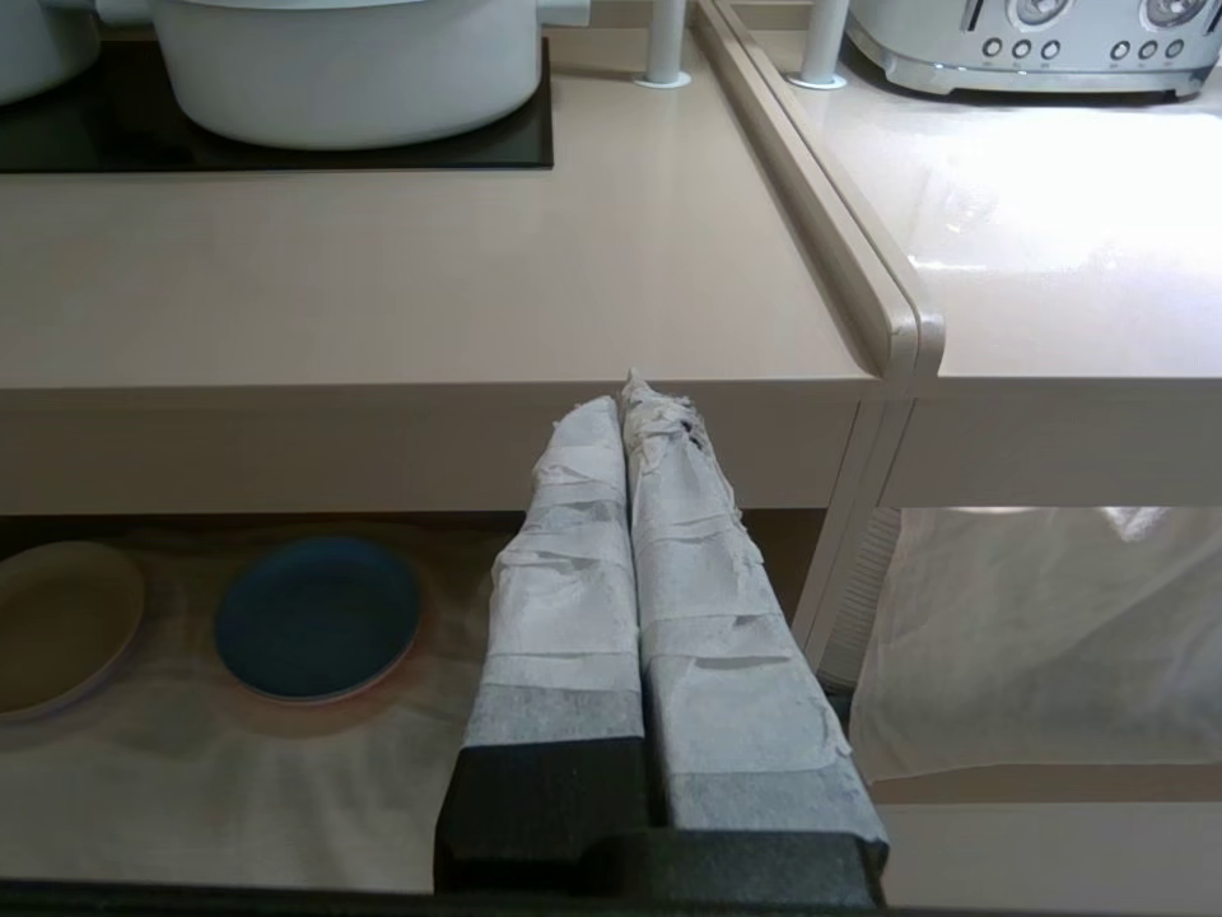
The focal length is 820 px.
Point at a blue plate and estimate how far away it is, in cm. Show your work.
Pixel: (322, 603)
Edge pixels: (217, 620), (419, 620)
Apparent size = 419 − 217 = 202 px
Real size ≈ 18.2 cm
Distance = focal length × real size ÷ apparent size = 820 × 18.2 ÷ 202 = 73.9 cm
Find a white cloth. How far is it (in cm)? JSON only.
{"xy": [1119, 634], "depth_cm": 69.3}
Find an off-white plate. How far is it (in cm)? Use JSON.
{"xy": [33, 632], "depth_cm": 74.9}
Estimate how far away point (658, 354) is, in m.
0.405
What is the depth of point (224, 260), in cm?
48.1
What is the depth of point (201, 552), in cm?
81.9
